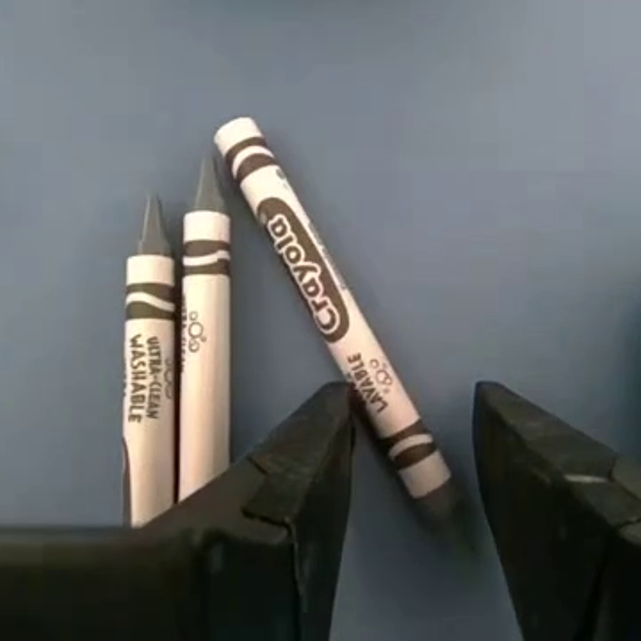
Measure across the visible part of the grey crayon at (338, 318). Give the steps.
True size ~ 8.5 cm
Endpoints: (230, 121), (450, 523)
Apparent size = sqrt((450 - 230)**2 + (523 - 121)**2) = 458 px
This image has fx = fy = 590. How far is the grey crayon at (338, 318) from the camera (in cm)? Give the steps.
Distance = focal length * true size / apparent size = 590 * 8.5 / 458 = 10.9 cm
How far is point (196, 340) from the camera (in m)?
0.099
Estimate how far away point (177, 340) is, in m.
0.102
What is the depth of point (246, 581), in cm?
4.5
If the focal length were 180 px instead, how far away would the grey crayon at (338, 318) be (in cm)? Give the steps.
Distance = focal length * true size / apparent size = 180 * 8.5 / 458 = 3.3 cm
